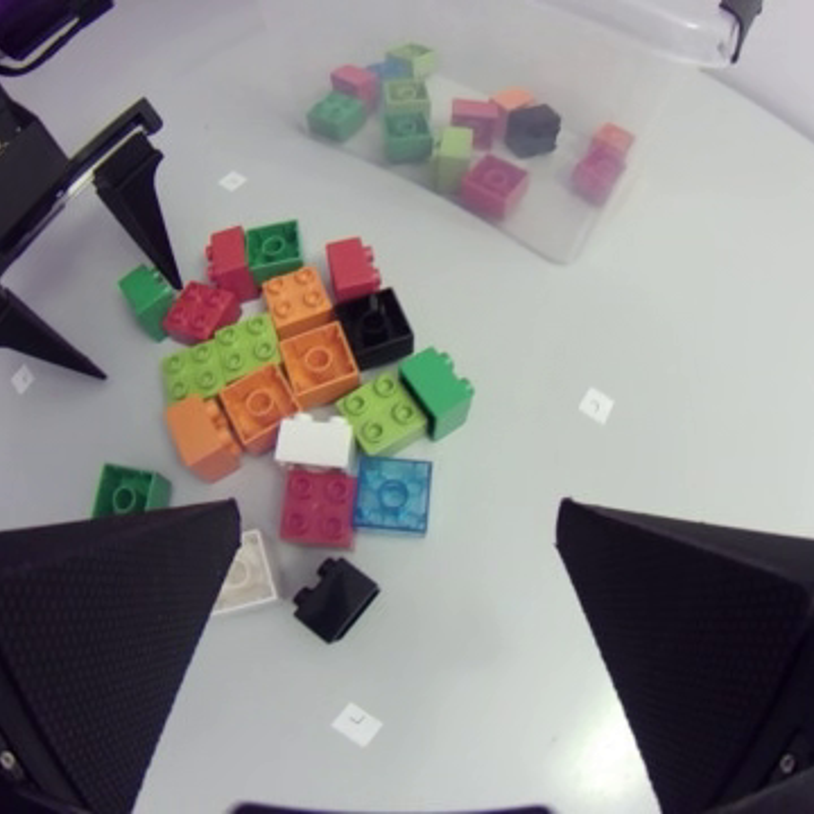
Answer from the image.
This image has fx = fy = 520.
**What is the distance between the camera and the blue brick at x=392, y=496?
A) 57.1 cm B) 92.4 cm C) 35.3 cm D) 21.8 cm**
D

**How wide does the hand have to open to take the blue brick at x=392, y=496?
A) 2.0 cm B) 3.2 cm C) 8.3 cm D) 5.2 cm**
B

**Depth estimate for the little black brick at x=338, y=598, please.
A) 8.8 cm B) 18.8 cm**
B

